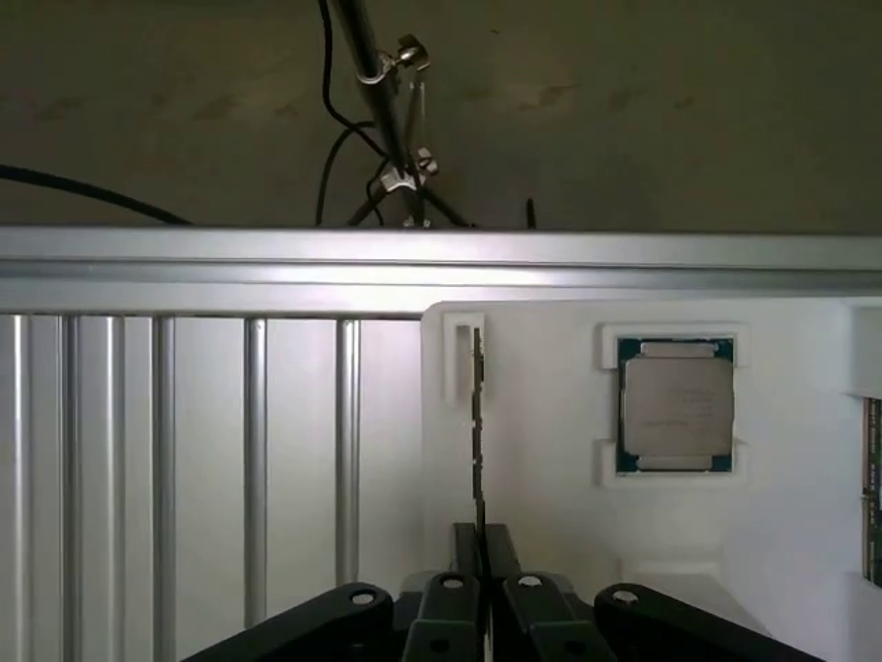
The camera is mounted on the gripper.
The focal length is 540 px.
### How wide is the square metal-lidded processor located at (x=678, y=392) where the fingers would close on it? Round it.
4 cm

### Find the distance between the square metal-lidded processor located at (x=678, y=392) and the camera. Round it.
21 cm

